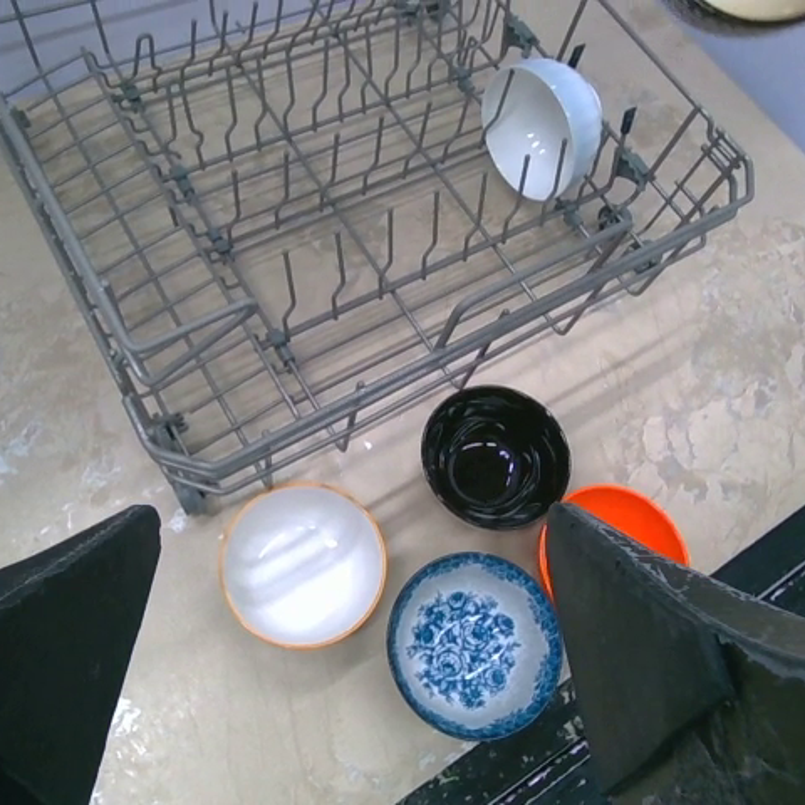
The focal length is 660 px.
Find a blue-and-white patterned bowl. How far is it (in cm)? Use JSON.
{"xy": [473, 641], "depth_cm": 47.7}
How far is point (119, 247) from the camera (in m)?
0.575
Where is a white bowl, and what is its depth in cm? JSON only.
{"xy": [302, 562], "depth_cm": 48.0}
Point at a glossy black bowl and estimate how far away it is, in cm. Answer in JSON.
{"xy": [492, 445], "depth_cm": 52.8}
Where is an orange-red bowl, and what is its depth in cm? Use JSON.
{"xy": [619, 507], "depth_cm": 49.6}
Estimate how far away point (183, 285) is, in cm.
56.8
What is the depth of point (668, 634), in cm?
8.6
